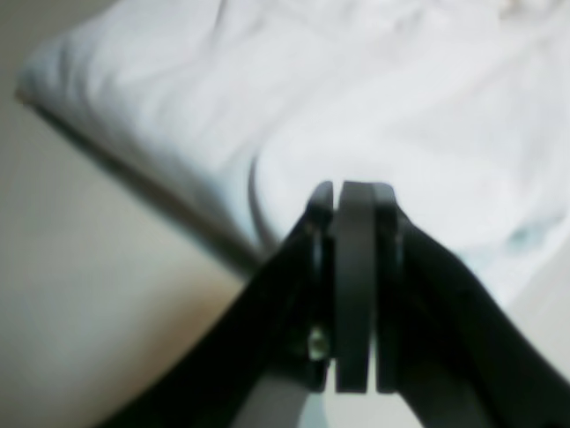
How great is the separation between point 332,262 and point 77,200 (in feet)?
0.52

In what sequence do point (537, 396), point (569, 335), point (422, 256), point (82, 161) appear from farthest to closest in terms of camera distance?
point (82, 161), point (569, 335), point (422, 256), point (537, 396)

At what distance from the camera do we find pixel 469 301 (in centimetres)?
7.5

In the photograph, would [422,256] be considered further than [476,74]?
No

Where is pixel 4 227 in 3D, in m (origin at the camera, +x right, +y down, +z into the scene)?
(-0.110, 0.006, 0.212)

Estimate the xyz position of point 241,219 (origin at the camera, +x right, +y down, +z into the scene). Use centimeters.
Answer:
(-1.6, 0.3, 19.6)

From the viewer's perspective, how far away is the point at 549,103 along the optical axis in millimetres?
232

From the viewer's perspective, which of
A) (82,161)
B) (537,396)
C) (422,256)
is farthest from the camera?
(82,161)

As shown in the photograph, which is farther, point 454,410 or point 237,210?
point 237,210

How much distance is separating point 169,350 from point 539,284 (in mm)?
138

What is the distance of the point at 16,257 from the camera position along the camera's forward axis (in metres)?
0.20

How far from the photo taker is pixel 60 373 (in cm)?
17.0

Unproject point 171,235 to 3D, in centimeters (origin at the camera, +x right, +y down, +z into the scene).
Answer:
(-4.5, 0.9, 20.7)

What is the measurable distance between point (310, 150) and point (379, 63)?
7.4cm

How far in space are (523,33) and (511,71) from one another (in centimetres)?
4.0

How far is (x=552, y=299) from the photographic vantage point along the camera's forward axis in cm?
16.7

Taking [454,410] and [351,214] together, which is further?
[351,214]

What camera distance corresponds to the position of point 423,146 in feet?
0.72

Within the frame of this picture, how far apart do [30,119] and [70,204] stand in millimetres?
63

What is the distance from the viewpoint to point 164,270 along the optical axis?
19.5 centimetres

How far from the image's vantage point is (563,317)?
16.2cm

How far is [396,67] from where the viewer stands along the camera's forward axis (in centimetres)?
25.2

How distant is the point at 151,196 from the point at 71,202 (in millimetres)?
32
